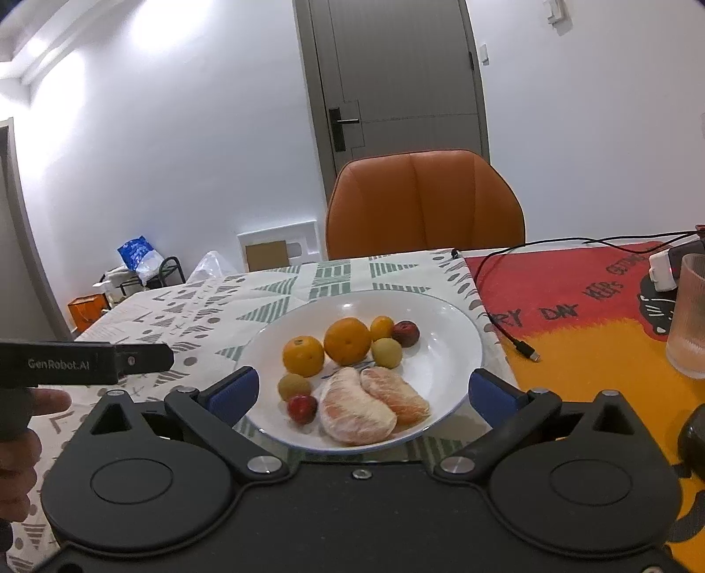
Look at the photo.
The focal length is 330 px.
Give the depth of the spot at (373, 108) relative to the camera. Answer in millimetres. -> Close to 1487 millimetres.
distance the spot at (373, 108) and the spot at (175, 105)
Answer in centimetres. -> Estimated: 114.2 centimetres.
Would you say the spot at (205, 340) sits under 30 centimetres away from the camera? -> no
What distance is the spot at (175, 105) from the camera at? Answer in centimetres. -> The spot at (175, 105) sits about 144.9 centimetres away.
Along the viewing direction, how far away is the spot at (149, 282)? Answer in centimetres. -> The depth is 174.2 centimetres.
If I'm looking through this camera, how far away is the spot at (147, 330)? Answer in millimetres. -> 429 millimetres or so.
